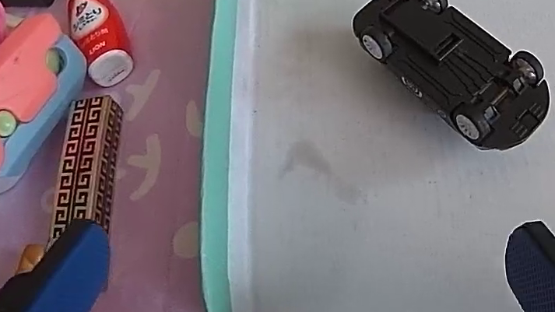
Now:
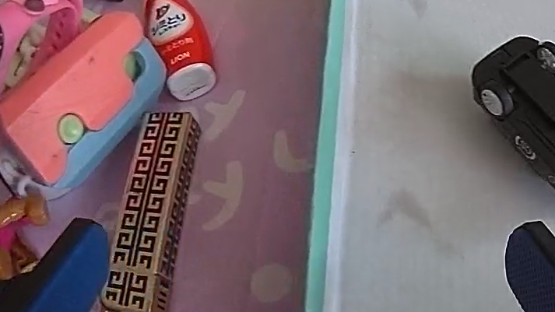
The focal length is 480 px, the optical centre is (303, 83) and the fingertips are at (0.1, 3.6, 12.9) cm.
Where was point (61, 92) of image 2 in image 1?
out of view
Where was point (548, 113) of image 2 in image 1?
[429, 50]
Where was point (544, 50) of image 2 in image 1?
out of view
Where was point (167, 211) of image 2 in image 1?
[94, 186]
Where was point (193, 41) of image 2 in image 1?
[109, 31]
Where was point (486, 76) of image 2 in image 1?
[366, 23]
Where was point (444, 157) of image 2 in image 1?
[341, 105]
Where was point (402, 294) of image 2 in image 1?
[309, 240]
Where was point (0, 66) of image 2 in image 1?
out of view
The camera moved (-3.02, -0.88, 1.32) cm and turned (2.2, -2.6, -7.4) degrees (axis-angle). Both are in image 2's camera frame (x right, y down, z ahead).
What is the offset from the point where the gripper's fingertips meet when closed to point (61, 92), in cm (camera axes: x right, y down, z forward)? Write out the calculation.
Match in image 1: out of view, so can't triangulate
Estimated depth: about 15.1 cm
Right of the camera: about -8.4 cm
Down from the camera: about 0.3 cm
From the fingertips = (right, down, depth) - fingertips = (-8.4, 0.3, 15.1) - (0.1, 3.6, 12.9) = (-8.5, -3.3, 2.2) cm
If I closed now, would that point be between the fingertips? no
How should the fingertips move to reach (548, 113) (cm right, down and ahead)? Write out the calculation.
Match in image 1: (429, 50)
Lens distortion: too large to triangulate
Estimated depth: about 14.1 cm
Right of the camera: about 7.9 cm
Down from the camera: about 1.0 cm
From the fingertips = (right, down, depth) - fingertips = (7.9, 1.0, 14.1) - (0.1, 3.6, 12.9) = (7.8, -2.6, 1.2) cm
If I closed now, would that point be between the fingertips? no
